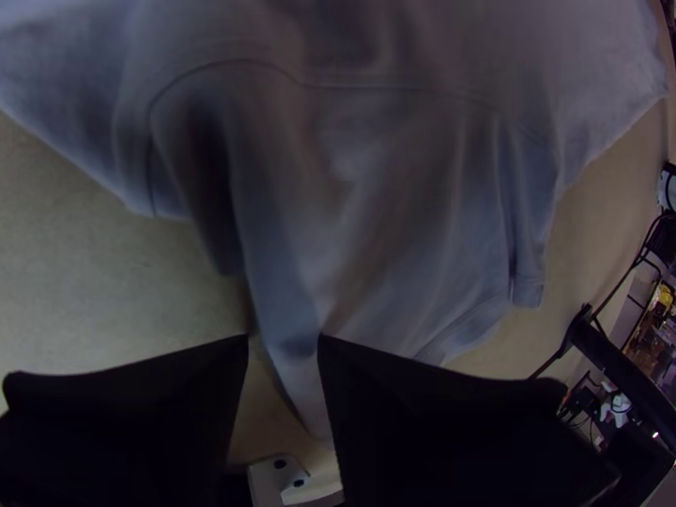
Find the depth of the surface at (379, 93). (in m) Roughly 0.093 m from the viewpoint.
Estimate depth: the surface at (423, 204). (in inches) The depth is 4.6 in.
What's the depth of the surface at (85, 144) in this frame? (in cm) Depth: 6.6 cm.
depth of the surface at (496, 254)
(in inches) Somewhere near 5.6 in.
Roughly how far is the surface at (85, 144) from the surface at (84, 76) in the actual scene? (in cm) Close to 2.0 cm.
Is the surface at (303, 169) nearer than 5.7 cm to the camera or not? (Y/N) N
